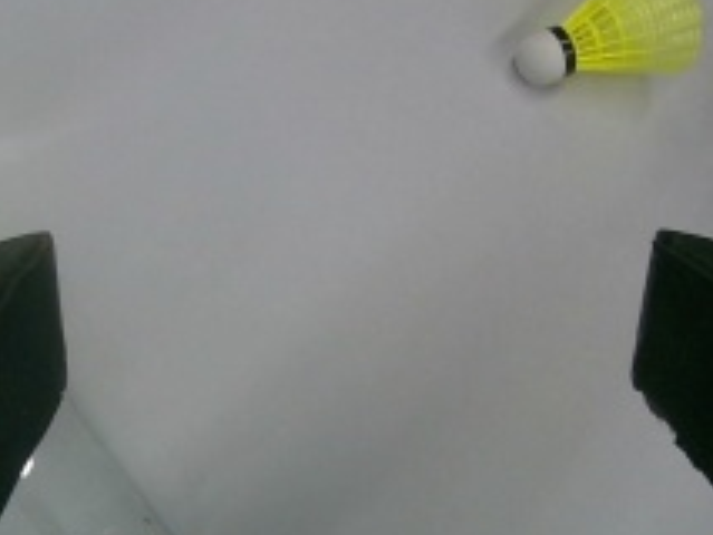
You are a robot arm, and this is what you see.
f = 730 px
### Along the viewing direction, how far away is point (78,8)? No need to be exact.
31cm

### Who is nearer to the camera, point (169,443) or point (674,319)?
point (674,319)

### please estimate depth for point (159,449)
No need to be exact.
28cm

